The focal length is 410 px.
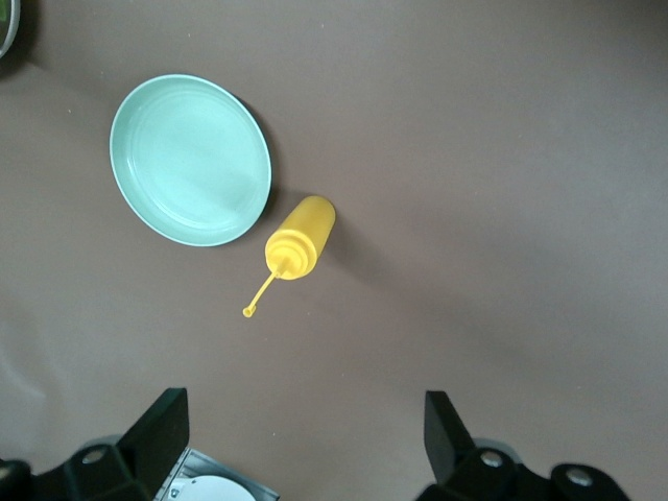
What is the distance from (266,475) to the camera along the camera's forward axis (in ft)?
2.237

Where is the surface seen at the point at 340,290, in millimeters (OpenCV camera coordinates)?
(5, 50, 527)

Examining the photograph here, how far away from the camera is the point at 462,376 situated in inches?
21.53

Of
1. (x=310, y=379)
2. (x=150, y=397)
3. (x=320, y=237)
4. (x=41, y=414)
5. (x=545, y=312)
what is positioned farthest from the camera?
(x=41, y=414)

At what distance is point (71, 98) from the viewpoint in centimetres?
48.9

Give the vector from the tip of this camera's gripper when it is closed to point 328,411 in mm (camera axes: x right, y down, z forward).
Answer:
(-2, 180, 443)

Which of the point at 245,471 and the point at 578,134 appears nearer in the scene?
the point at 578,134

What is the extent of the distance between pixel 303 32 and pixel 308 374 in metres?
0.440

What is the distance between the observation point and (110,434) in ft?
2.302

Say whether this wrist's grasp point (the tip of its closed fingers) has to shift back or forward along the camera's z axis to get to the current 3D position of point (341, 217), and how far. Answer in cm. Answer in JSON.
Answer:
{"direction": "forward", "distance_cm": 32.6}

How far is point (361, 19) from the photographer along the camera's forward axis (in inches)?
16.11

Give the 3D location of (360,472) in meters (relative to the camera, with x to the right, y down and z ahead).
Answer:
(0.038, 0.353, 0.644)

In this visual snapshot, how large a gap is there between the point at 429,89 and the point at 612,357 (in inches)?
15.78

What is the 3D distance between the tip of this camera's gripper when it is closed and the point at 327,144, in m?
0.348

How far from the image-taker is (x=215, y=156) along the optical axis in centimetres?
48.1

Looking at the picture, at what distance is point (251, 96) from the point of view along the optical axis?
1.489 ft

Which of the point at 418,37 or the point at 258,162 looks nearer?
the point at 418,37

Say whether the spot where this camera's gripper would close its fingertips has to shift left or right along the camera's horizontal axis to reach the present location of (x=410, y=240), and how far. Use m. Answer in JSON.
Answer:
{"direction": "right", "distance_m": 0.100}

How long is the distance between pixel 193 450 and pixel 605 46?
79.6cm

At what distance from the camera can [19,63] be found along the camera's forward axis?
48.2cm

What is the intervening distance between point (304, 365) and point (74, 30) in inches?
19.83

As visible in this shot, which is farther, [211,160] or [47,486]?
[211,160]

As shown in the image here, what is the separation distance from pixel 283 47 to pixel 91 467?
1.406 feet

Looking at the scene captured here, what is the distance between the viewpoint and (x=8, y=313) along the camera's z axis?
634 mm

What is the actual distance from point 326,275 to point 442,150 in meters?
0.207

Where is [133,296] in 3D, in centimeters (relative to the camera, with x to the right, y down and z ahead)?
(-29.7, 6.5, 58.5)

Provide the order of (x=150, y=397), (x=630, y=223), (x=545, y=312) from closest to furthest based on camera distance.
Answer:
1. (x=630, y=223)
2. (x=545, y=312)
3. (x=150, y=397)
